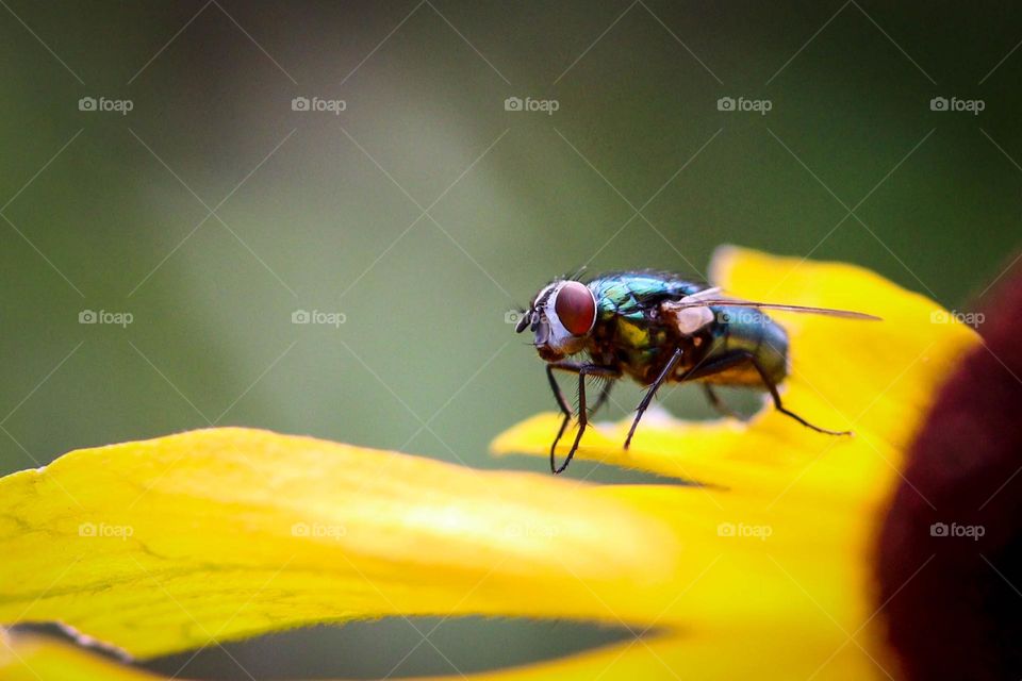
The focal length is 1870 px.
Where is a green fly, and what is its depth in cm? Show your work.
Position in the image: (659, 341)
Opposite edges: (518, 331), (876, 318)
Size in the image = √((876 - 518)² + (331 - 318)²) = 358 px
Real size ≈ 1.1 cm
Depth = focal length · real size / size in the image = 1870 · 1.1 / 358 = 5.7 cm
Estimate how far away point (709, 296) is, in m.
0.06
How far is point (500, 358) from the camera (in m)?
0.06
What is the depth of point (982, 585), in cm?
4.3
